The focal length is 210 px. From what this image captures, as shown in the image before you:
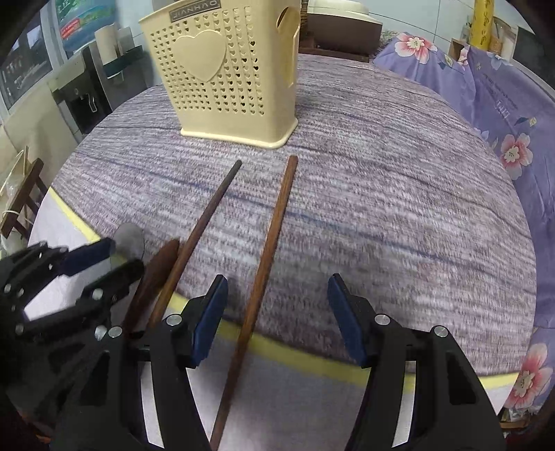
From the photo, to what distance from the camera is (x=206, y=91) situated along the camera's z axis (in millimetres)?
159

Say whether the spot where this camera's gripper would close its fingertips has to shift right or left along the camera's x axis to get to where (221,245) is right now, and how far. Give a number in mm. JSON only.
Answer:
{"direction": "left", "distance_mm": 40}

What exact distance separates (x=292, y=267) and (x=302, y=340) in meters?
0.05

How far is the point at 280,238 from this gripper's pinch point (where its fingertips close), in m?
0.03

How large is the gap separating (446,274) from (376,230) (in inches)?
2.61

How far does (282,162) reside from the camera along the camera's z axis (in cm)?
18.2

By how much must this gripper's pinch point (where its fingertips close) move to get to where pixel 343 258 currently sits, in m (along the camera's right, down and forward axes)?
(0.041, -0.014, 0.003)

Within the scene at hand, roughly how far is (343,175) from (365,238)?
2.36 inches

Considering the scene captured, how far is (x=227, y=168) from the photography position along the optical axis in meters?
0.18

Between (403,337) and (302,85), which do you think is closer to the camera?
(403,337)

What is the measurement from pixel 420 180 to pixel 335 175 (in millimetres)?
84

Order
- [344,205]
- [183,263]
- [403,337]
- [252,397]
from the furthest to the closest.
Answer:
[344,205] → [183,263] → [252,397] → [403,337]

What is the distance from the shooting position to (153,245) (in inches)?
5.67

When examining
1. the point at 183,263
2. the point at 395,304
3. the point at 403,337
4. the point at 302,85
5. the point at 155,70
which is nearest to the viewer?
the point at 403,337

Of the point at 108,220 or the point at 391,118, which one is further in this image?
the point at 391,118

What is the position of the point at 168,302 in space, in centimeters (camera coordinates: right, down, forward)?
(-7.2, 5.2, 12.0)

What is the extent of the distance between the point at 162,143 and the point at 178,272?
170 mm

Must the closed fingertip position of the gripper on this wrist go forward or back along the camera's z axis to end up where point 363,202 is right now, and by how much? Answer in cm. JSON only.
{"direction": "forward", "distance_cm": 2.6}

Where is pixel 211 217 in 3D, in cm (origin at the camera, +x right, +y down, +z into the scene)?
(-5.0, -0.5, 15.4)

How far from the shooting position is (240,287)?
12.6cm

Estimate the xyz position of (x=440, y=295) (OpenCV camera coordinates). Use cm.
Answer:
(11.1, 4.9, 10.9)

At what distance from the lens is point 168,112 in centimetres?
26.4

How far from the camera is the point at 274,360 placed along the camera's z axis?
0.331 feet

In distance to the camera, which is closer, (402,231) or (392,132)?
(402,231)

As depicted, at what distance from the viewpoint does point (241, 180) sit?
0.17 meters

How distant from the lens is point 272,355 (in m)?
0.10

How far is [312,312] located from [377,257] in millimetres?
56
